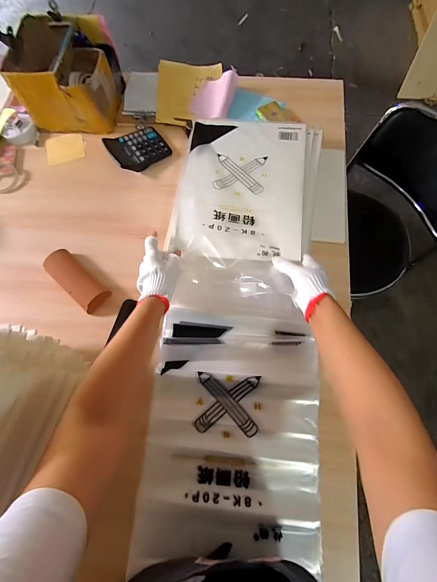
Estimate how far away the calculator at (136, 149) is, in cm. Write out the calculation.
Opposite edges: (114, 159), (159, 133)
Real size ≈ 13.5 cm
Apparent size = sqrt((159 - 114)^2 + (159 - 133)^2) = 52 px
Focal length ≈ 290 px
Distance = focal length * real size / apparent size = 290 * 13.5 / 52 = 75.3 cm
